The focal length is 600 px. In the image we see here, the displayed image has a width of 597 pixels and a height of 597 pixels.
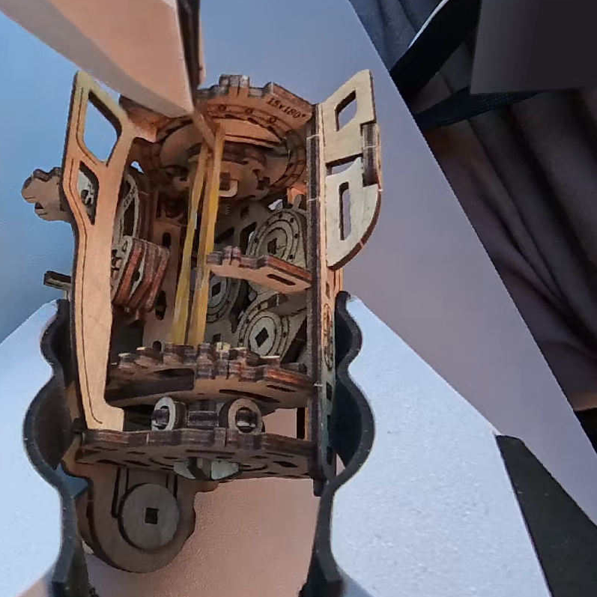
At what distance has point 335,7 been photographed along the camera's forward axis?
261mm

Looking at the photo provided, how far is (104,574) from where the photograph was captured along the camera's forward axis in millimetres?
149

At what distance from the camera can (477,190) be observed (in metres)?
0.277

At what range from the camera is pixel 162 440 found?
0.334 feet

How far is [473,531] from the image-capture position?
0.255 ft
